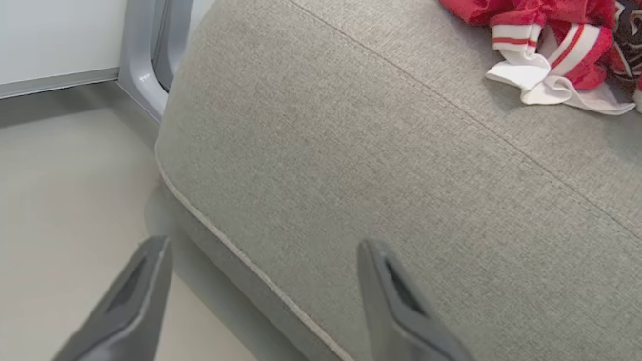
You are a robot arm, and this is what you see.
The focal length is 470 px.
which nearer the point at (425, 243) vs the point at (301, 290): the point at (425, 243)
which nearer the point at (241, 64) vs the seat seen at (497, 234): the seat seen at (497, 234)
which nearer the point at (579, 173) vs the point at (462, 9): the point at (579, 173)
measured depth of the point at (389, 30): 14.2 inches
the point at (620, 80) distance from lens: 14.0 inches
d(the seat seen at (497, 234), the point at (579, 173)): 2.4 inches
